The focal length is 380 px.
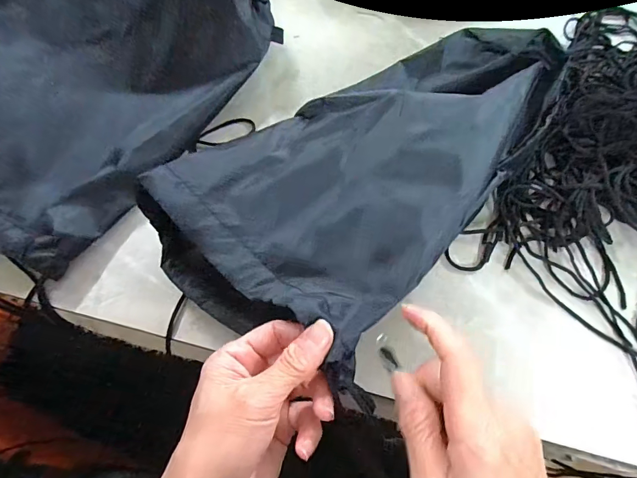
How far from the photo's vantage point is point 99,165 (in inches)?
15.99

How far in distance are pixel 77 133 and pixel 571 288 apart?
522 millimetres

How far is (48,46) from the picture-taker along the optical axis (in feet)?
1.454

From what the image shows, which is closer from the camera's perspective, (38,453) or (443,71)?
(443,71)

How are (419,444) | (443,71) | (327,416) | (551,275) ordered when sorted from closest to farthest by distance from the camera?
(419,444) < (327,416) < (551,275) < (443,71)

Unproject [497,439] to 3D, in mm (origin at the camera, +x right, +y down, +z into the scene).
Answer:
(82, 92, 170)

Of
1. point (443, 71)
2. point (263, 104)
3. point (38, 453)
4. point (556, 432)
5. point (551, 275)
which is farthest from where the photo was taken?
point (38, 453)

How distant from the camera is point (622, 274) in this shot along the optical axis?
0.366 meters

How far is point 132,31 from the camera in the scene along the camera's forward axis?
44.9 centimetres

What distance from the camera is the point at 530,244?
377mm

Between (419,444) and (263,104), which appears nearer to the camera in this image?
(419,444)

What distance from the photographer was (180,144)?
0.424 m

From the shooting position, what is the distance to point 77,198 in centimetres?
38.1

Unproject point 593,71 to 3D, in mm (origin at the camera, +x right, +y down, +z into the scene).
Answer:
(357, -218, 473)

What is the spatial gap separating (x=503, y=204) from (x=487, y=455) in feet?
0.963

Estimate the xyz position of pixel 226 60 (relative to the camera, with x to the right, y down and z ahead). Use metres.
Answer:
(-0.105, -0.206, 0.453)

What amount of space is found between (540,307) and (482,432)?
8.86 inches

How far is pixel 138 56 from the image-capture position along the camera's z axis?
1.465 ft

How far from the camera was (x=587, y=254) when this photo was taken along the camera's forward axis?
14.69 inches

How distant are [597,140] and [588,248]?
12.9 cm

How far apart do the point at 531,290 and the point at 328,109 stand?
0.852ft

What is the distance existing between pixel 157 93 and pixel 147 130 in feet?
0.177

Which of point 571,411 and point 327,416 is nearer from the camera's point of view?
point 327,416
